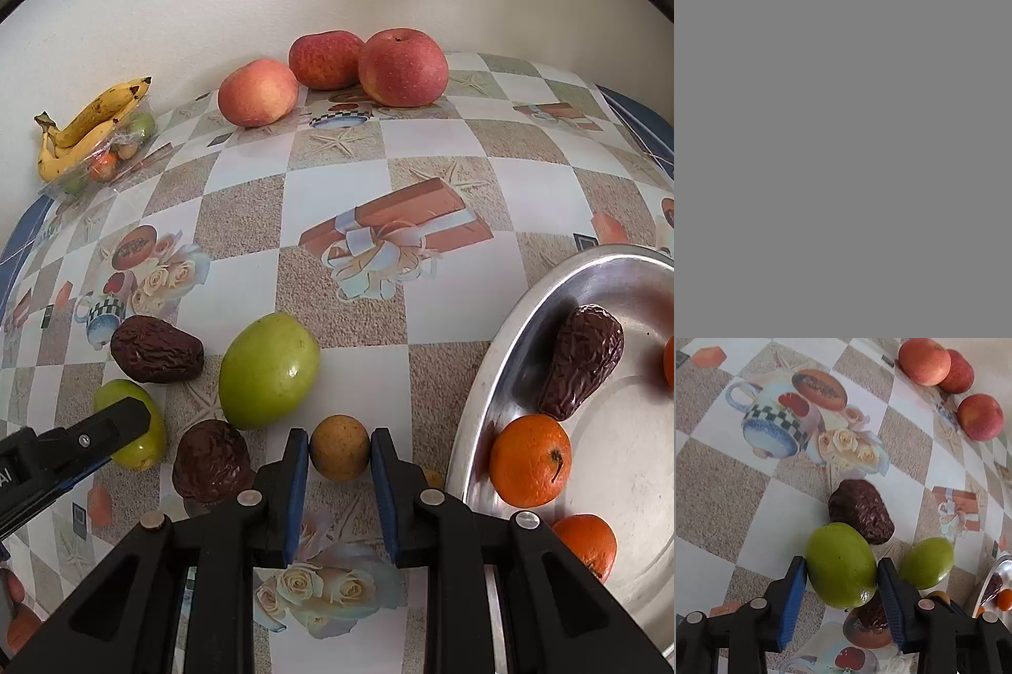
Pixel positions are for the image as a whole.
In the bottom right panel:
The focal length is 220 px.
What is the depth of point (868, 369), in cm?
20.4
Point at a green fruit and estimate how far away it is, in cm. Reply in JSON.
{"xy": [841, 569], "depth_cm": 10.4}
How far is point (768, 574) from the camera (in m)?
0.124
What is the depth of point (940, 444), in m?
0.230
